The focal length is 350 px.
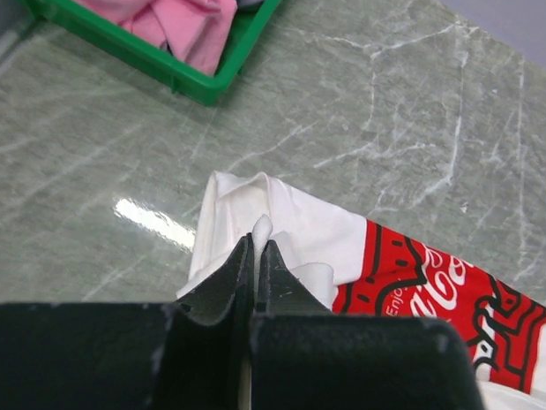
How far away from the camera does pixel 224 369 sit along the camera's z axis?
0.185ft

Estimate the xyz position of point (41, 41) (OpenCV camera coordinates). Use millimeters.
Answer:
(-230, -162, 340)

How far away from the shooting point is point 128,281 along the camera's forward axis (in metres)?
0.306

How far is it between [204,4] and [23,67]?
18.5 centimetres

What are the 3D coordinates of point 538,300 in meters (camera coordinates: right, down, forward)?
(0.322, 0.116, 0.413)

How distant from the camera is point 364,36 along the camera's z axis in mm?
446

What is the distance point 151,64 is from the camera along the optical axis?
33.0 centimetres

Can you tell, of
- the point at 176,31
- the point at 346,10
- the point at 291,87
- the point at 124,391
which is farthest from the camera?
the point at 346,10

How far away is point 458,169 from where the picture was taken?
43.1 cm

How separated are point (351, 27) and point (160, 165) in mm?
303

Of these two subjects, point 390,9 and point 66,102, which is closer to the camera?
point 66,102

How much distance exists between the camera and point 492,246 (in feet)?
1.363

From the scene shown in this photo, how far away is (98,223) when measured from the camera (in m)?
0.312

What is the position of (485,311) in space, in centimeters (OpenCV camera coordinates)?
(24.1, 12.1, 38.6)

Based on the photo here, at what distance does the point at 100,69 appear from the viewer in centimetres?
34.7

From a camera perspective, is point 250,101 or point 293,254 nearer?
point 293,254

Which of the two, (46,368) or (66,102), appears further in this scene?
(66,102)

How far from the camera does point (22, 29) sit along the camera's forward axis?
340mm

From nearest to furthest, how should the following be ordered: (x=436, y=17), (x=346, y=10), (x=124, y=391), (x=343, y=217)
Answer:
(x=124, y=391)
(x=343, y=217)
(x=346, y=10)
(x=436, y=17)

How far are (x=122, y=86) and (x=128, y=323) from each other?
1.211 feet

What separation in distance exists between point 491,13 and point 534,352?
0.456 meters

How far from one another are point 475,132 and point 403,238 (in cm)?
20.6

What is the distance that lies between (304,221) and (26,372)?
1.085ft
